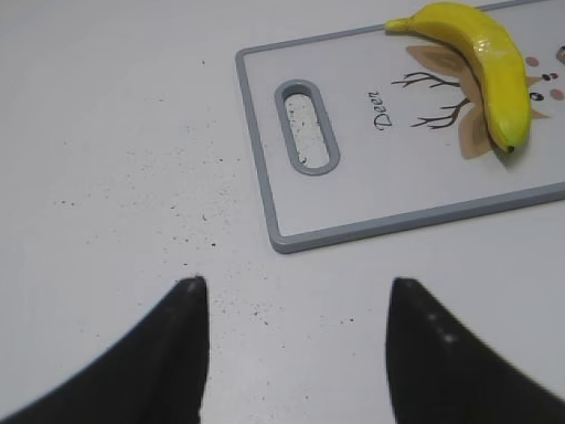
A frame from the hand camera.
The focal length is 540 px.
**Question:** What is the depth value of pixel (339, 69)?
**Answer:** Roughly 470 mm from the viewpoint.

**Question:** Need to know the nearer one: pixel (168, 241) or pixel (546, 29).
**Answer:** Pixel (168, 241) is nearer the lens.

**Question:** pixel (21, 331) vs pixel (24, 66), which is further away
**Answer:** It would be pixel (24, 66).

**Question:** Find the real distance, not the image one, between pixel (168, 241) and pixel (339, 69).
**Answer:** Just about 213 mm.

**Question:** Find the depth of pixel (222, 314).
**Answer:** Looks like 356 mm.

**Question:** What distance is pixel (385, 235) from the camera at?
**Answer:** It's 379 mm away.

